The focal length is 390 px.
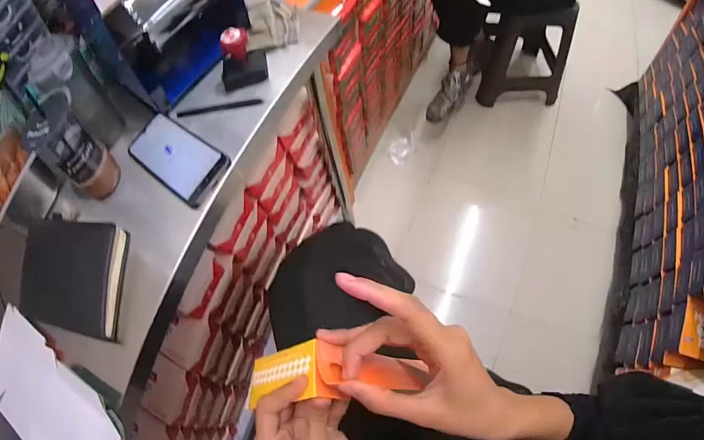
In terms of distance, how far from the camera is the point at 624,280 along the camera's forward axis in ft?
3.214

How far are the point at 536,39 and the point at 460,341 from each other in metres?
1.812

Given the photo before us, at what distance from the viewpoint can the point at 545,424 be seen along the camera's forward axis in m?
0.260

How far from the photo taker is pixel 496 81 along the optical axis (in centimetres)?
135.5

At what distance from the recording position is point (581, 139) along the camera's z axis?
1.377m

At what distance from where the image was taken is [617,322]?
938 millimetres

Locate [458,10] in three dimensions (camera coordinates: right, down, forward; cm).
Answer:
(30.9, -65.1, 104.4)

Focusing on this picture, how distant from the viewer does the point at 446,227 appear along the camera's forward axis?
126.8 cm

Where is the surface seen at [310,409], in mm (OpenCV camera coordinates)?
(-35, 134, 252)

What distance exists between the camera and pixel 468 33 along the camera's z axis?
1.109 m

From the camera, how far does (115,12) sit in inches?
14.54

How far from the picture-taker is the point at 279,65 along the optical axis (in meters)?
0.521

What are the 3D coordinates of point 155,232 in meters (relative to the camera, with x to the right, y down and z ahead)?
(-0.247, 0.020, 0.440)

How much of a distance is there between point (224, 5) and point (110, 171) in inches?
11.37
